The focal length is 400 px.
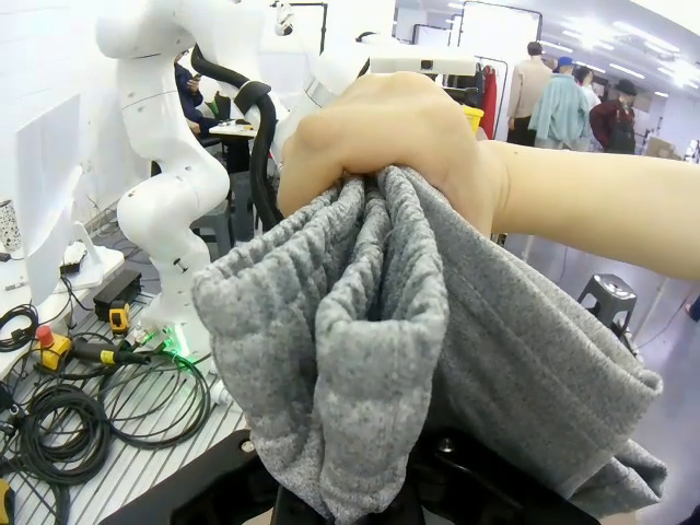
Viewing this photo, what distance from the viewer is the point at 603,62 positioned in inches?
164.75

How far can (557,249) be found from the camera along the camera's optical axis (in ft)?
10.559

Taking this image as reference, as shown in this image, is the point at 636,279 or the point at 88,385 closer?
the point at 88,385

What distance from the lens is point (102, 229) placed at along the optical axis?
9.451 feet

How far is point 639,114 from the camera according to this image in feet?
14.626

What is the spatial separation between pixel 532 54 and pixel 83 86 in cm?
421.9

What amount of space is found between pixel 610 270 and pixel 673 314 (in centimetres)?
72.2

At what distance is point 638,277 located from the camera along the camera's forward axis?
9.555ft

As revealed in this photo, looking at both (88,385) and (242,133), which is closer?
(88,385)

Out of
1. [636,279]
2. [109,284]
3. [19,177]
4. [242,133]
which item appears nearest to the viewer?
[19,177]

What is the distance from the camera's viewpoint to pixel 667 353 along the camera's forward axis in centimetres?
201.6

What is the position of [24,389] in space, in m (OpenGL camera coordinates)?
(-0.708, -0.257, -0.618)

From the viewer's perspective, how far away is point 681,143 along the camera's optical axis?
4336 mm

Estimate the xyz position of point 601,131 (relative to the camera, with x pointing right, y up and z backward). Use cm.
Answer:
(248.2, 138.9, -320.3)

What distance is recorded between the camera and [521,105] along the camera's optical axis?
3.651 m

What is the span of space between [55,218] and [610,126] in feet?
13.929

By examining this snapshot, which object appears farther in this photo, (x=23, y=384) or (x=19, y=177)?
(x=23, y=384)

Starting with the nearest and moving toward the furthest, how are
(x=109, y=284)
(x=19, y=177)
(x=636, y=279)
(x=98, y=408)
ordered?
1. (x=19, y=177)
2. (x=98, y=408)
3. (x=109, y=284)
4. (x=636, y=279)

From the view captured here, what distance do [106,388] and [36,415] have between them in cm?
17.0

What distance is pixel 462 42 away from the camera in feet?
12.974

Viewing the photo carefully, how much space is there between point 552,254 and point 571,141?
4.142 ft

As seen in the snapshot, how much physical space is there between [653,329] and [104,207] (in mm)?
4456

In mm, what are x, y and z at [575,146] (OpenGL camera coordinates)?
(2356, 1317, -3536)
